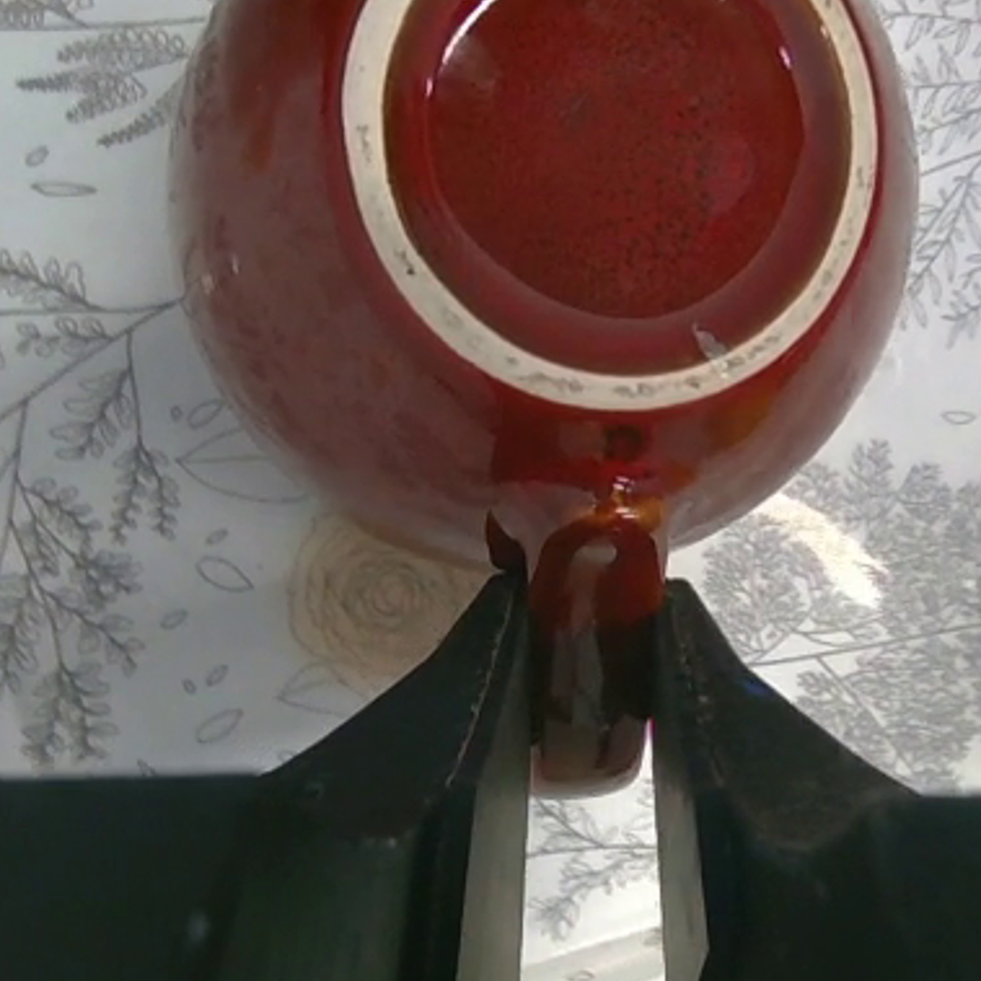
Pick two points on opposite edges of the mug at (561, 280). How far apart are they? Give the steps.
True span: about 8.6 cm
Endpoints: (192, 63), (825, 436)
Span in the image = sqrt((825 - 192)^2 + (436 - 63)^2) = 735 px
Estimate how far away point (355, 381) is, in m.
0.110
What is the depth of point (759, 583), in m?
0.208
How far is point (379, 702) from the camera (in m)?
0.095
